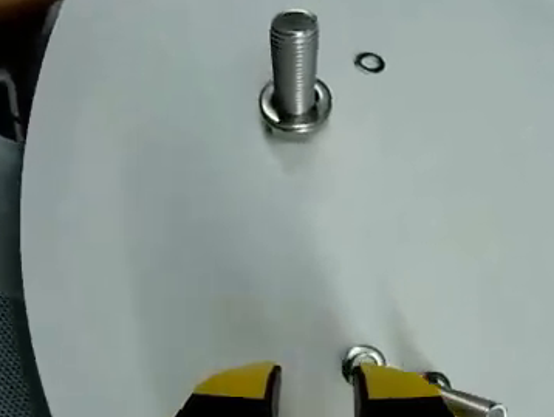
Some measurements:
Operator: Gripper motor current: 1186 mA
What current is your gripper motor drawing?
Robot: 1186 mA
Operator: How long would a straight line from the small metal pin @ 472,405 to the stud @ 294,67 be? No need to be exact.
Robot: Straight line: 6 inches.
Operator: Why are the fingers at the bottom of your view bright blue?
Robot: They aren't blue; they are yellow and black.
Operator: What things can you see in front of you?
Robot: A table, threaded hardware, small rings and gripper fingers.
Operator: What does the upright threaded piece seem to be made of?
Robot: It seems to be made of shiny metal.
